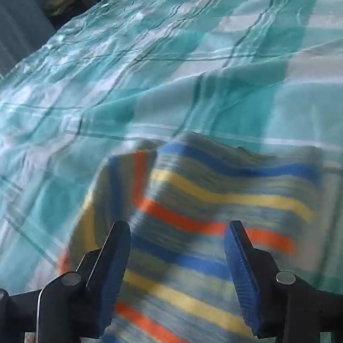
Input: How far away does the point at <308, 307> sit from the point where this was shot? In m, please. Answer in a sentence.
Output: The estimated depth of the point at <308, 307> from the camera is 0.064 m.
Input: Let me know the depth of the point at <115, 102>. In m, please. Answer in a sentence.
Output: In this image, the depth of the point at <115, 102> is roughly 0.361 m.
Input: distance camera the point at <155, 163>
In m, please. Answer in a sentence.
Output: The picture puts the point at <155, 163> at a depth of 0.239 m.
Input: Find the distance between the point at <58, 204> and the camera. In m, please. Answer in a sentence.
Output: Measured from the camera, the point at <58, 204> is 0.303 m away.
Input: Let me know the depth of the point at <98, 87>. In m, please. Answer in a sentence.
Output: The camera is separated from the point at <98, 87> by 0.442 m.
Input: Along the viewing direction, how far away is the point at <237, 118>? In m, please. Answer in a sentence.
Output: Looking through the camera, the point at <237, 118> is about 0.259 m away.
